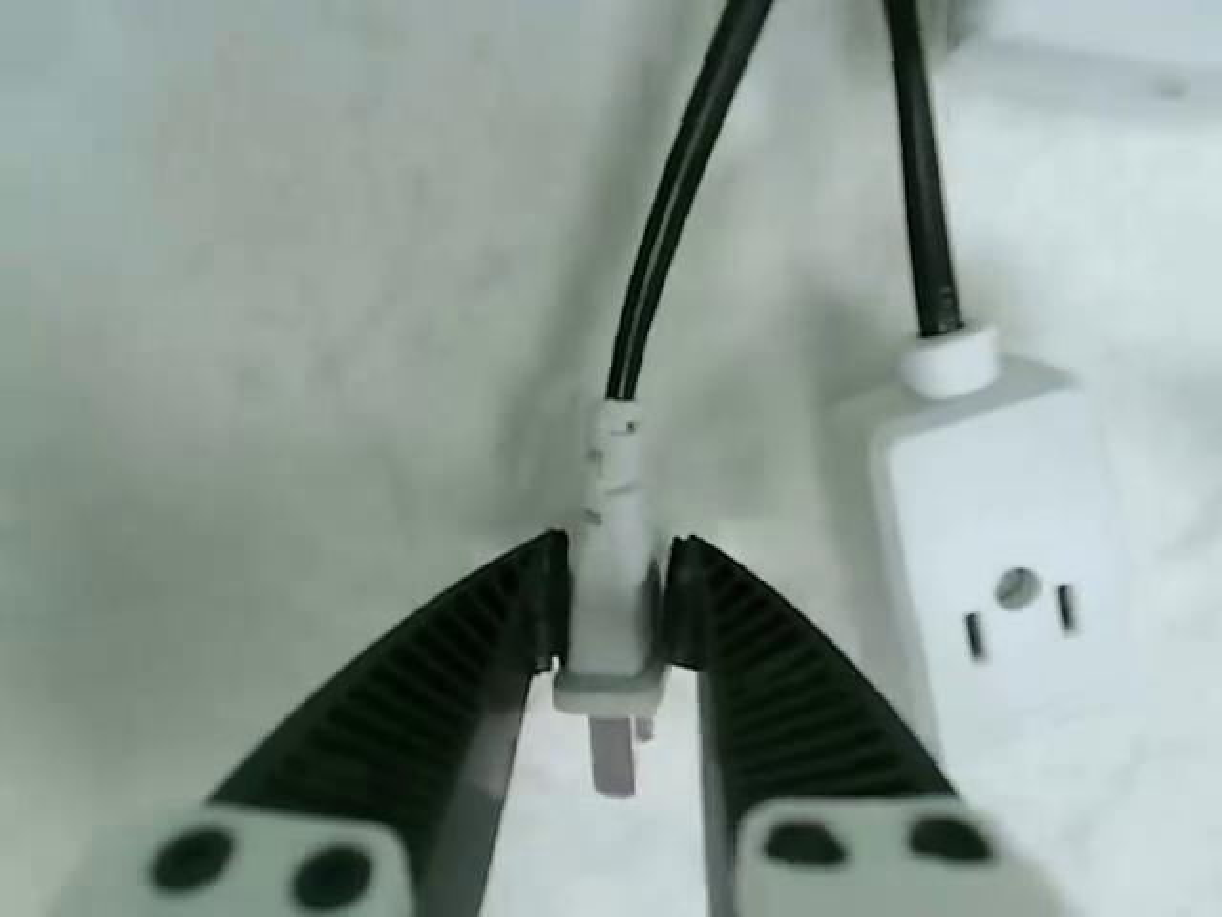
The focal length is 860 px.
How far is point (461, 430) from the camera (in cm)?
12.3
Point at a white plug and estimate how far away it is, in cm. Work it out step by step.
Location: (974, 488)
Edge pixels: (947, 334), (1014, 737)
Apparent size = √((1014 - 947)² + (737 - 334)²) = 409 px
True size ≈ 5.4 cm
Distance from the camera = focal length × true size / apparent size = 860 × 5.4 / 409 = 11.4 cm
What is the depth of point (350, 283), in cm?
11.7
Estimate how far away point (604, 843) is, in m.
0.141
